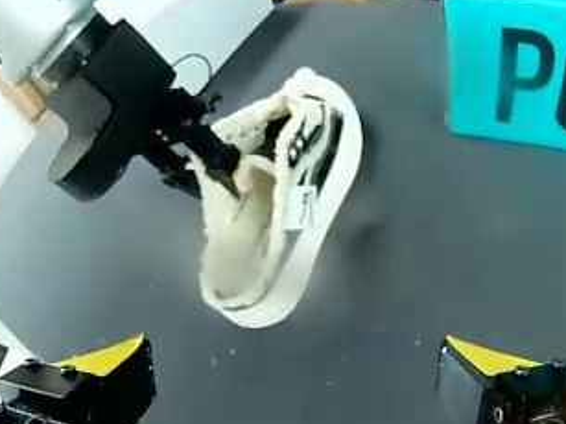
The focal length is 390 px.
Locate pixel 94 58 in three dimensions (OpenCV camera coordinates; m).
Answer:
(-0.118, -0.095, 0.208)

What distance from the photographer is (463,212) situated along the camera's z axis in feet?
1.015

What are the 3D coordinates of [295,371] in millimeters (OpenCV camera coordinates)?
(9, 122, 280)

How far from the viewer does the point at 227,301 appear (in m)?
0.285

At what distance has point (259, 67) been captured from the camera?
0.541 metres

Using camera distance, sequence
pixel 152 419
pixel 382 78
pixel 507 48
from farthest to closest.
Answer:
pixel 382 78 > pixel 152 419 > pixel 507 48

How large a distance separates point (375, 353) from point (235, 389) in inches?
4.48

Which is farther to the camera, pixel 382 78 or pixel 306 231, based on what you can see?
pixel 382 78

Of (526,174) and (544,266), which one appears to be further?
(526,174)

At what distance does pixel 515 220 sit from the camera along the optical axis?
288 mm

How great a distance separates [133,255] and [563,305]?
413 millimetres

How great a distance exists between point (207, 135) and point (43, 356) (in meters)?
0.319

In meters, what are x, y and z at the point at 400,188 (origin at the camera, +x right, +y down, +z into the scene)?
(0.108, -0.021, 0.344)

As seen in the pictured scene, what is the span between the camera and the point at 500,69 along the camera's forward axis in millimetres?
275

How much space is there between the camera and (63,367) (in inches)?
3.02

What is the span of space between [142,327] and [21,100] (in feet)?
4.352

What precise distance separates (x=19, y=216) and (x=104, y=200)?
0.695ft

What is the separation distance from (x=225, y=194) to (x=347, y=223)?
0.360 ft

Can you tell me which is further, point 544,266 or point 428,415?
point 544,266

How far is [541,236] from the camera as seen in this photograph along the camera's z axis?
272mm

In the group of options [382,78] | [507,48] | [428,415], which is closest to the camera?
[428,415]

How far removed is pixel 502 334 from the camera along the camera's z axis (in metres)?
0.243

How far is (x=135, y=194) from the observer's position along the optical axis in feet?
1.510
